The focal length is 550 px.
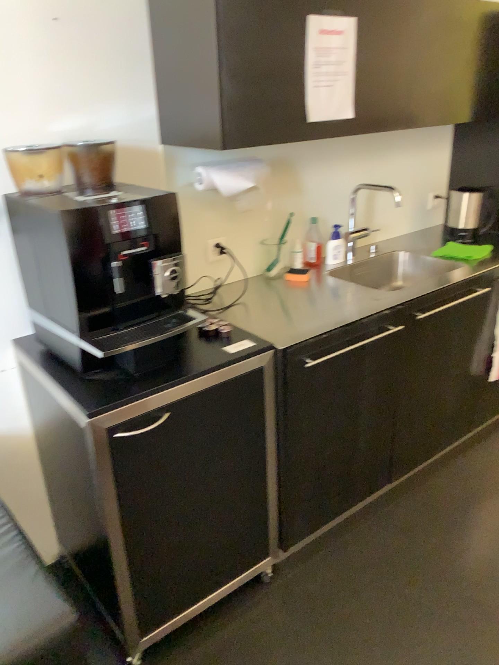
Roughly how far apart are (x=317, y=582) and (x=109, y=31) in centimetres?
190

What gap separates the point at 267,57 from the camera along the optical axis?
63.2 inches

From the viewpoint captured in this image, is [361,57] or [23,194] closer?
[23,194]

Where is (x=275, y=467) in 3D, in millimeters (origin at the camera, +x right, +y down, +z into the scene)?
(88, 461, 1784)

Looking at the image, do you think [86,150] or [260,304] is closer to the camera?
[86,150]

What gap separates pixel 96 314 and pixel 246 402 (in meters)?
0.52

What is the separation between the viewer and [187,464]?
1.55 m

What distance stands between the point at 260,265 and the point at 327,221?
1.34 ft

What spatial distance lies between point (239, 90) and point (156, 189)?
1.41ft

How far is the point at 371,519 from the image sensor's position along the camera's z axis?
2188mm

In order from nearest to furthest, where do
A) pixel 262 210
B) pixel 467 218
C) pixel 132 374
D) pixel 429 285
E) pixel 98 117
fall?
pixel 132 374
pixel 98 117
pixel 429 285
pixel 262 210
pixel 467 218

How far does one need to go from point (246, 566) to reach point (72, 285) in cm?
113

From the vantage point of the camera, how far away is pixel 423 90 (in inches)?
81.3

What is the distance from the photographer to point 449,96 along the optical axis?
7.11ft

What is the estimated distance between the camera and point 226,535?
1.75 m

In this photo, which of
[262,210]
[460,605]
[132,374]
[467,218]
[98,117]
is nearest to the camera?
[132,374]

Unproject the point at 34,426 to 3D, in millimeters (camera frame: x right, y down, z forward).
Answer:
(-715, 336, 1836)

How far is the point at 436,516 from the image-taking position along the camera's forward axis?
7.19ft

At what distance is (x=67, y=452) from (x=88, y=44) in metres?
1.29

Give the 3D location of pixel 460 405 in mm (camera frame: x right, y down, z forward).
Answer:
(939, 355, 2443)

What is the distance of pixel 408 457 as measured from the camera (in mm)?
2320

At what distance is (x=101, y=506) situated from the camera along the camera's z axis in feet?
4.73

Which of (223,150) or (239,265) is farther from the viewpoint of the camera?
(239,265)
